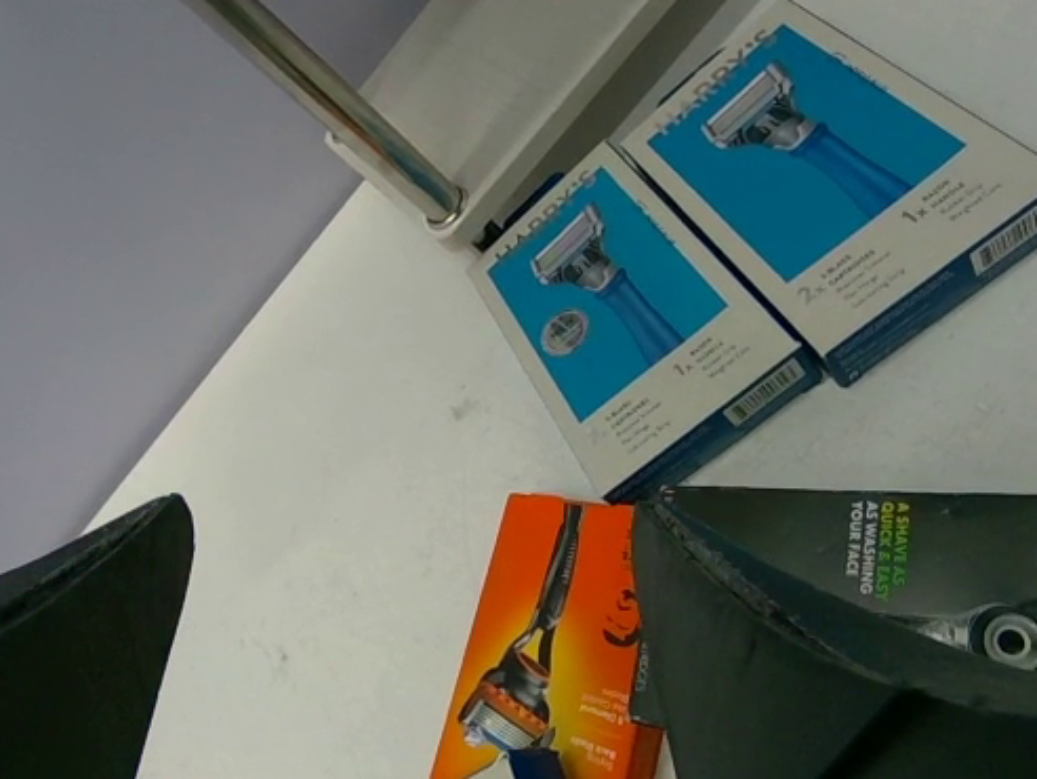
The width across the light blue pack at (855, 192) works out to 11 cm.
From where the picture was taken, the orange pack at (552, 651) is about 38 cm away.
